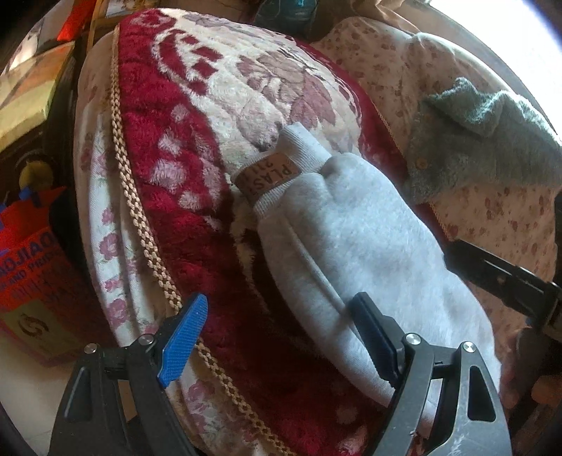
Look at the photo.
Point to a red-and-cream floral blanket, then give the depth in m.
(x=197, y=116), 0.158 metres
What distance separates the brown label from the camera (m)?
0.155 metres
